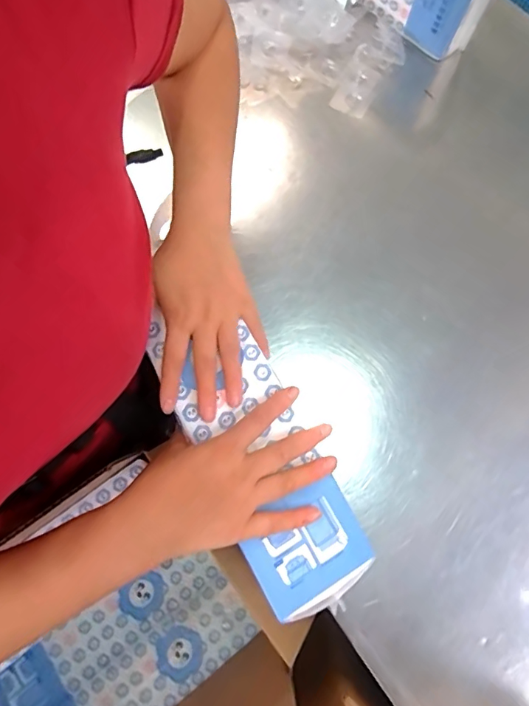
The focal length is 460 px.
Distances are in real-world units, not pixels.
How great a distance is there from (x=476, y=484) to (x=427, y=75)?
0.585 meters

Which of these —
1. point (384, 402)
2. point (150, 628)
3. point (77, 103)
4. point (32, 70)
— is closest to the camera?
point (32, 70)

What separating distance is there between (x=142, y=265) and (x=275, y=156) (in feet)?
1.373

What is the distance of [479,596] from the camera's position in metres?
0.514

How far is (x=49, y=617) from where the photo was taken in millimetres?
299

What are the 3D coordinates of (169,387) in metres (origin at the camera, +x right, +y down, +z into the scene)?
(-0.079, 0.026, 0.386)

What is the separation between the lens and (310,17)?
0.641m

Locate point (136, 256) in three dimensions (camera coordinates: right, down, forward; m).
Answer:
(-0.081, -0.062, 0.286)

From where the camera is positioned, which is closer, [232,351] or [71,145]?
[71,145]

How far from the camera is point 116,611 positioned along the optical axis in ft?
2.096

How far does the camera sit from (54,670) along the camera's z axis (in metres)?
0.627

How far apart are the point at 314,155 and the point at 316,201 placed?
78 mm

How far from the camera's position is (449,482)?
52.7 cm

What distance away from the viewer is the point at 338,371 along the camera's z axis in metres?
0.569

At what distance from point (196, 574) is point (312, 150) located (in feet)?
2.005

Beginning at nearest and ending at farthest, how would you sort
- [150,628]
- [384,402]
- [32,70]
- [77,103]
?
[32,70]
[77,103]
[384,402]
[150,628]

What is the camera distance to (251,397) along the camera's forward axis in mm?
396

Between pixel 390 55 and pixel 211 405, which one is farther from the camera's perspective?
pixel 390 55

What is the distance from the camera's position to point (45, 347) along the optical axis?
0.247m

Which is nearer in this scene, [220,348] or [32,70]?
[32,70]

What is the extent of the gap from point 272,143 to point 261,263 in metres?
0.193

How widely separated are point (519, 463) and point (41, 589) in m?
0.478

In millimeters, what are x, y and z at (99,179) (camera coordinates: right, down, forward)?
(-94, -99, 252)
